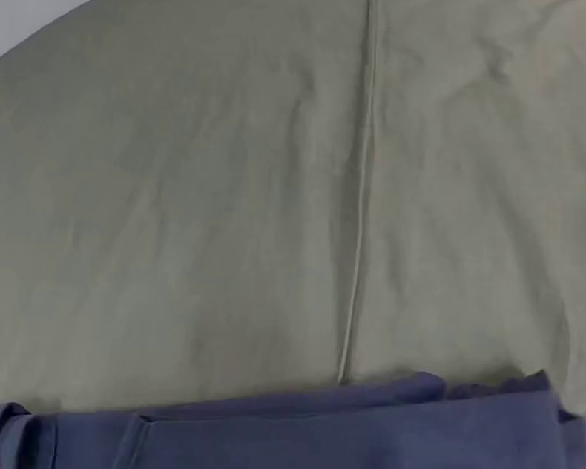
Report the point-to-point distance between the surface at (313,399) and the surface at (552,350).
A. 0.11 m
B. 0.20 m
A
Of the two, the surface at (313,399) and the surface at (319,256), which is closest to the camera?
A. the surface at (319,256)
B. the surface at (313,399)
B
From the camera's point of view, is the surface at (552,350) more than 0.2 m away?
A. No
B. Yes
A
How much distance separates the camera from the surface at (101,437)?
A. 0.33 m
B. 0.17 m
B
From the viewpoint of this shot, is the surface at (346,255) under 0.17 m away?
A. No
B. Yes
A
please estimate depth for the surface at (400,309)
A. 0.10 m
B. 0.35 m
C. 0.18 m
C
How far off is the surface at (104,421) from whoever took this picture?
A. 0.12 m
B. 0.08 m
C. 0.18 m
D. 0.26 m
C
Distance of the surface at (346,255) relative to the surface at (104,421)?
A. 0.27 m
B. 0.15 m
B
